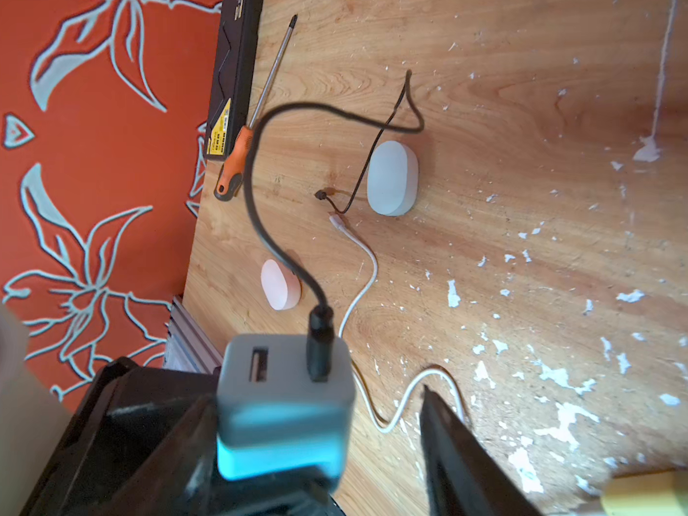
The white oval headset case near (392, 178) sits 0.211 m from the gripper's fingertips.
